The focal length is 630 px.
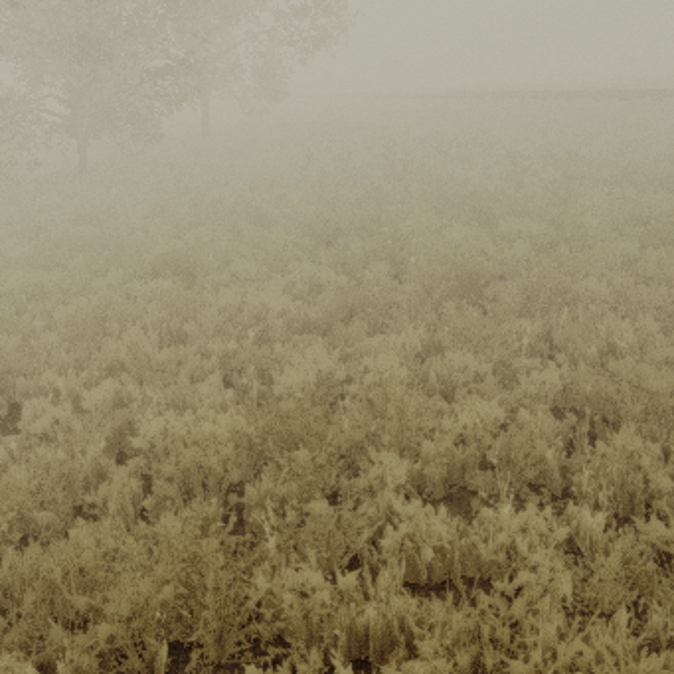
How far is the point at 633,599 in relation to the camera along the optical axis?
401 cm

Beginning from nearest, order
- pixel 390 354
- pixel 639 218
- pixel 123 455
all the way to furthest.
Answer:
pixel 123 455 → pixel 390 354 → pixel 639 218

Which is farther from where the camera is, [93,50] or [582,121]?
[582,121]

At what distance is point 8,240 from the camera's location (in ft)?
37.8

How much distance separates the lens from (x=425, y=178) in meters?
14.0

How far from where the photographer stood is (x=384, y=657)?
3.87 m

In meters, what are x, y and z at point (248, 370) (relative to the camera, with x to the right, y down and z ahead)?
(-0.92, 0.30, 6.40)

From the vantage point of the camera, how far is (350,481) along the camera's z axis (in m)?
5.02

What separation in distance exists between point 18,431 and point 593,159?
1423cm

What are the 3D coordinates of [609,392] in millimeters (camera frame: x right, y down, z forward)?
(2018, 363, 5277)

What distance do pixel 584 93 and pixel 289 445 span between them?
26919mm

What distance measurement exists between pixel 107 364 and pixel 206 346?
1.09 metres

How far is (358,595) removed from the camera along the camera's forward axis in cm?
379

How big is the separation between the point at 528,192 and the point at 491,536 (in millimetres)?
9518

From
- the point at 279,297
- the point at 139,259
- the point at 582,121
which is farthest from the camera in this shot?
the point at 582,121

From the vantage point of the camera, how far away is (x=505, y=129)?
2159 cm

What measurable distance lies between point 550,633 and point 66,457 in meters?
3.42

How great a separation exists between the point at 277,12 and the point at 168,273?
635 inches

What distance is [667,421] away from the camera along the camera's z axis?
5.40 meters

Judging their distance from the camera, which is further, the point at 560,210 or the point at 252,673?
the point at 560,210

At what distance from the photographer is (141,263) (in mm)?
9497

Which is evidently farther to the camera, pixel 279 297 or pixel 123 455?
pixel 279 297

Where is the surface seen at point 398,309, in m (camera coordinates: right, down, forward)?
(0.69, -0.38, 7.81)
